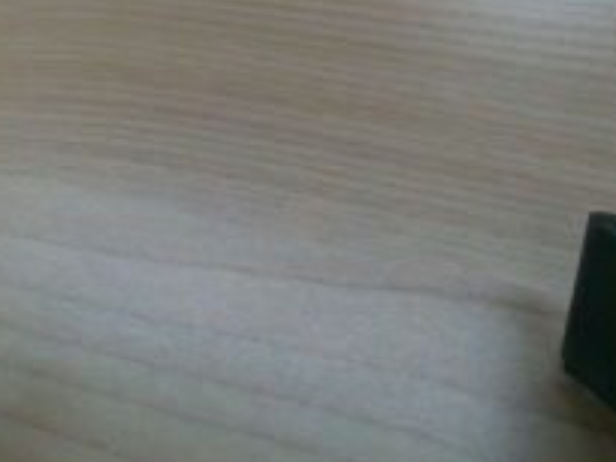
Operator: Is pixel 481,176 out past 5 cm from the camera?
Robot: yes
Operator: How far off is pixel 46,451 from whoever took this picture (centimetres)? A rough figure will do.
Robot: I'd estimate 10 cm.
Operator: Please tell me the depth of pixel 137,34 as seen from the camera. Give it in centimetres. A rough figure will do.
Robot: I'd estimate 13 cm.
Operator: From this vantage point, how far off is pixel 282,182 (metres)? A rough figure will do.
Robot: About 0.12 m.
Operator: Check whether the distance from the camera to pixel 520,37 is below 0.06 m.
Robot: no
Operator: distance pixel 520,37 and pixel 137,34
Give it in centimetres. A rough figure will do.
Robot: Roughly 8 cm in a straight line.
